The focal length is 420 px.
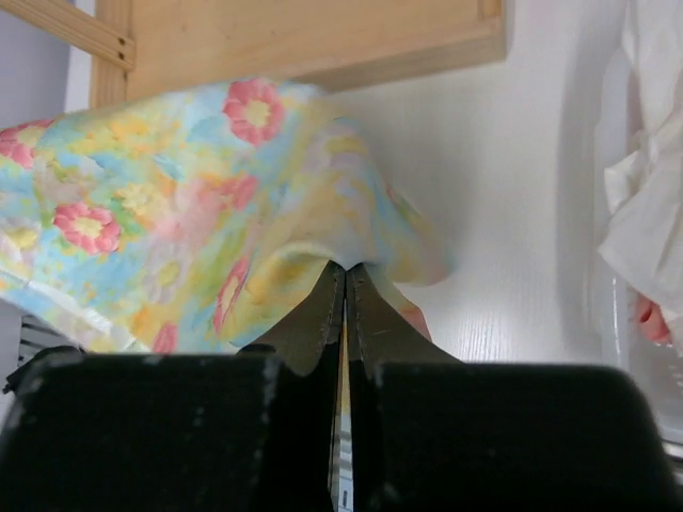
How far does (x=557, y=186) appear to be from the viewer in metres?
0.39

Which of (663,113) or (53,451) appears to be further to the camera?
(663,113)

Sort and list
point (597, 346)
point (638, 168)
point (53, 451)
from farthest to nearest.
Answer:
point (597, 346), point (638, 168), point (53, 451)

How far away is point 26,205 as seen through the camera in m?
0.29

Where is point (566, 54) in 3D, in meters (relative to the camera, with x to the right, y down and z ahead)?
(0.220, -0.187, 0.411)

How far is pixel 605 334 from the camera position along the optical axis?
0.35 metres

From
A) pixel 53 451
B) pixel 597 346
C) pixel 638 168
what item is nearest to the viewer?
pixel 53 451

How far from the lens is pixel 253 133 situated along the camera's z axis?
26.2 cm

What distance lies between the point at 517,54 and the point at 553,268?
0.22 meters

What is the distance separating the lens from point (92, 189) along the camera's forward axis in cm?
29.1

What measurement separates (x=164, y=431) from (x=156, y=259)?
27.5 cm

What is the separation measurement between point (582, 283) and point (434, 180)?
0.17 metres

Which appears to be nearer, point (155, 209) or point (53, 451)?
point (53, 451)

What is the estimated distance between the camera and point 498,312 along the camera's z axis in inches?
15.64

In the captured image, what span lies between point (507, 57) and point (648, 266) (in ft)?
0.86

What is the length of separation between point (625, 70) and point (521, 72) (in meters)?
0.15

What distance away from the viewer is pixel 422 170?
1.470 feet

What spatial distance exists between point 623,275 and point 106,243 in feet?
1.14

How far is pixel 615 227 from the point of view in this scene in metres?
0.26

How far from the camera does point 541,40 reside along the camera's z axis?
42.3cm

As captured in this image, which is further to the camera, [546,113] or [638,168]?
[546,113]

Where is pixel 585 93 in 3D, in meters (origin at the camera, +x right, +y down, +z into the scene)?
(0.231, -0.145, 0.398)

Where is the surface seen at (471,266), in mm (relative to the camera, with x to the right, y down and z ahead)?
(126, 18, 413)
